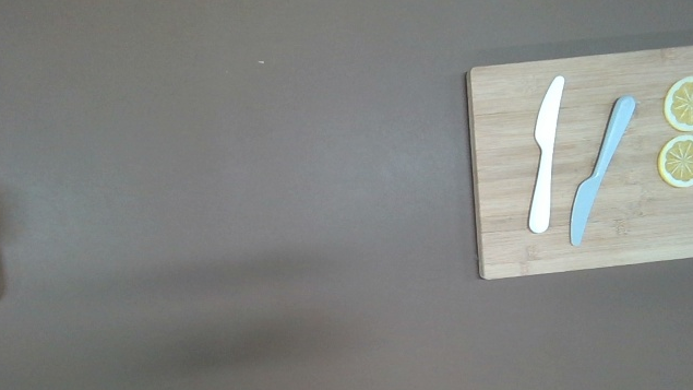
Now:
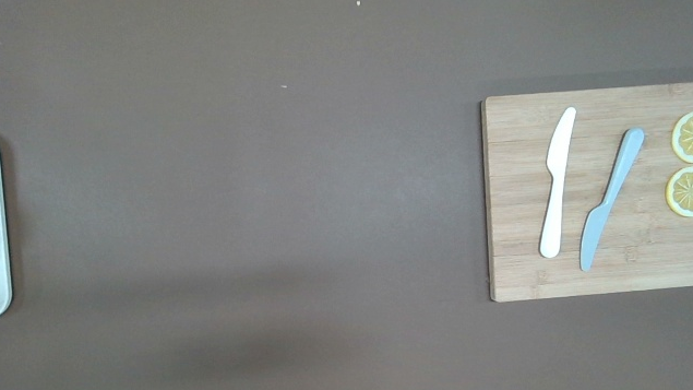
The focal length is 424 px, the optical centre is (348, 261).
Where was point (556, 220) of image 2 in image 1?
[544, 194]
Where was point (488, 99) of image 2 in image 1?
[473, 70]
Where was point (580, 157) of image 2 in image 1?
[569, 128]
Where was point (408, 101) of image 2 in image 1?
[391, 73]
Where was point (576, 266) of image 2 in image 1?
[566, 240]
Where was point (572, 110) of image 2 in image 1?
[560, 79]
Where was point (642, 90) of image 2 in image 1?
[633, 55]
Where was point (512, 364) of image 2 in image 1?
[502, 342]
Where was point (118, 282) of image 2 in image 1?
[99, 269]
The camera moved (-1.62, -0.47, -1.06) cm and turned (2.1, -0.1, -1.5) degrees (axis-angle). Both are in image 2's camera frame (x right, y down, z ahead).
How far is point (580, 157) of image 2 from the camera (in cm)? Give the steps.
Same point in image 1: (569, 128)
Lens distortion: small
Without the rotation = (569, 128) rotated by (-2.1, 0.1, 1.5) degrees = (571, 151)
Shift in x = 571 − 580 = -9 px, too small to triangulate
Estimated depth ≈ 48.3 cm
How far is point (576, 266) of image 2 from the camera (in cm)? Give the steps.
Same point in image 1: (566, 240)
Lens distortion: small
Without the rotation = (566, 240) rotated by (-2.1, 0.1, 1.5) degrees = (567, 261)
Shift in x = 567 − 576 = -9 px, too small to triangulate
Estimated depth ≈ 49.6 cm
